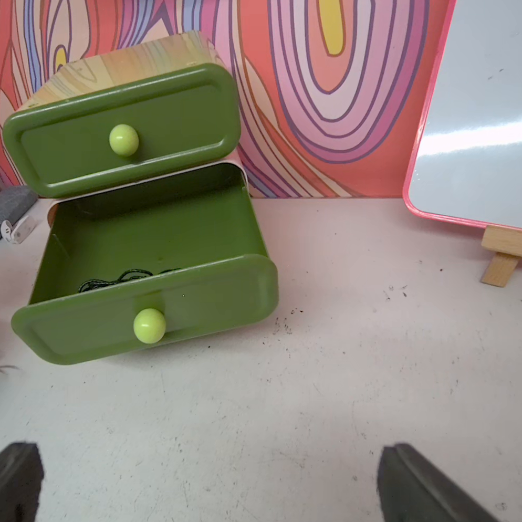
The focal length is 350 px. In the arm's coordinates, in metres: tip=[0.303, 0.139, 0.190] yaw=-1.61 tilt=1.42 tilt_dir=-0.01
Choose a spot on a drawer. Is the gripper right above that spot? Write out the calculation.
Drawer: pixel (209, 298)
Where the gripper would land: below the picture
Error right in the picture ~ -0.020 m
Error up in the picture ~ 0.159 m
Picture right, in the arm's axes = (cos(yaw), sin(yaw)) = (cos(-1.61), sin(-1.61)) = (-0.039, -0.999)
Picture up, in the arm's axes = (-sin(yaw), cos(yaw)) = (0.999, -0.039)
Move = error right * picture right + error up * picture up = -0.020 * (-0.039, -0.999) + 0.159 * (0.999, -0.039) = (0.160, 0.014) m
Target = tip + move = (0.303, 0.139) + (0.160, 0.014) = (0.463, 0.153) m
Distance to move = sqrt(0.160**2 + 0.014**2) = 0.161 m
Lined up (within 0.02 m)? 0.161 >= 0.02, so no
